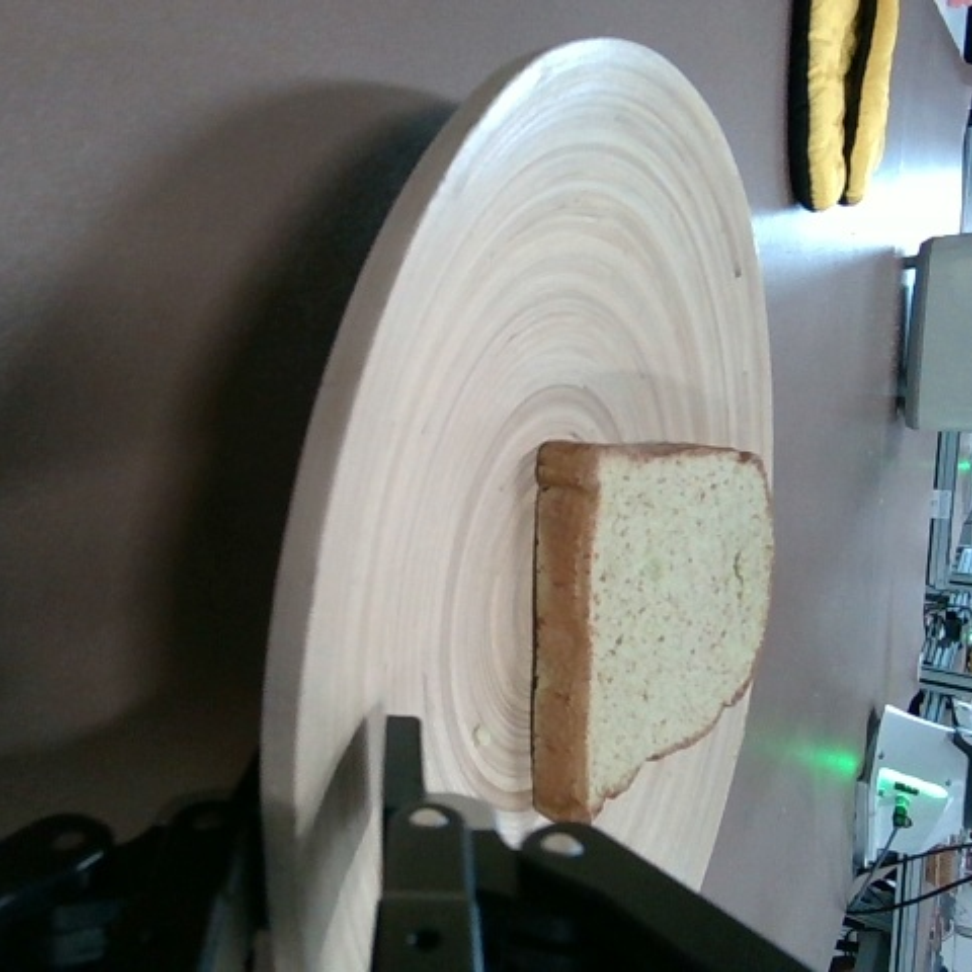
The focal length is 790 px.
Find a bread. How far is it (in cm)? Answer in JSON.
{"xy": [661, 610], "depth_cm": 26.6}
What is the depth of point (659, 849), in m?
0.30
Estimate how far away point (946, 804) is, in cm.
100.3
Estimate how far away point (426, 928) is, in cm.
8.9
